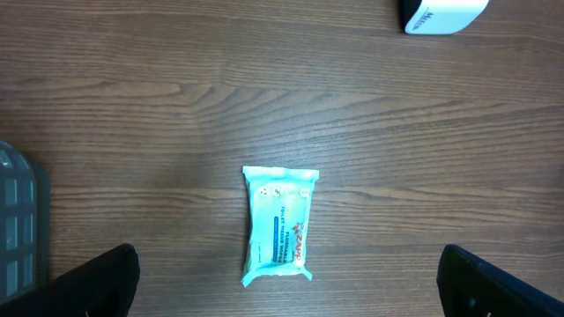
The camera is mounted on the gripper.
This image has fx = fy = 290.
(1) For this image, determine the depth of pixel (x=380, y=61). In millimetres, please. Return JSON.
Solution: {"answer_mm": 378}
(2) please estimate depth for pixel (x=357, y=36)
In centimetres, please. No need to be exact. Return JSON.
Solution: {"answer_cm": 38}
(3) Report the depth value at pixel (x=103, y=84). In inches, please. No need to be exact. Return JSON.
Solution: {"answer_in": 13}
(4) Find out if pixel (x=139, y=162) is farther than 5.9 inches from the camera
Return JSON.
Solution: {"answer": true}
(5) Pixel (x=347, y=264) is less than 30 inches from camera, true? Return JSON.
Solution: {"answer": true}
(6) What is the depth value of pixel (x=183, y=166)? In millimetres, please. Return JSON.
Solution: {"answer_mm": 329}
